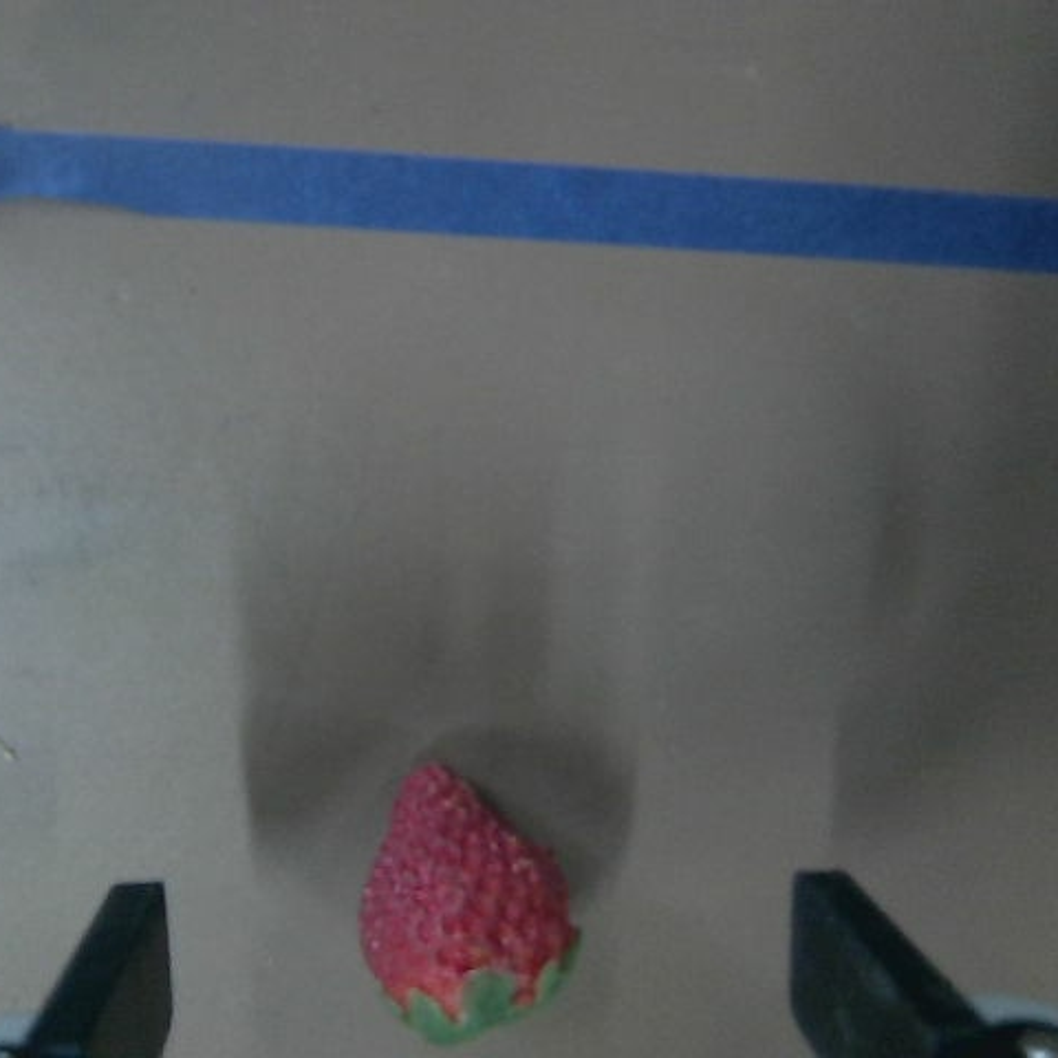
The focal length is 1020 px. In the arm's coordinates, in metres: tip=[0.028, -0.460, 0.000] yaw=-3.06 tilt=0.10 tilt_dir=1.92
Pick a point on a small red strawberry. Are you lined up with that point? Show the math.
Small red strawberry: pixel (468, 931)
Spot straight below the gripper: (473, 900)
Error right in the picture ≈ -0.002 m
Error up in the picture ≈ 0.007 m (measured parallel to the ground, though from here the point appears below the landing spot)
Picture right, in the arm's axes = (cos(yaw), sin(yaw)) = (cos(-3.06), sin(-3.06)) = (-0.997, -0.082)
Picture up, in the arm's axes = (-sin(yaw), cos(yaw)) = (0.082, -0.997)
Move = error right * picture right + error up * picture up = -0.002 * (-0.997, -0.082) + 0.007 * (0.082, -0.997) = (0.003, -0.007) m
Goal = tip + move = (0.028, -0.460) + (0.003, -0.007) = (0.031, -0.467) m
Length of the move = sqrt(0.003^2 + (-0.007)^2) = 0.008 m
Lined up (within 0.02 m)? 0.008 < 0.02, so yes
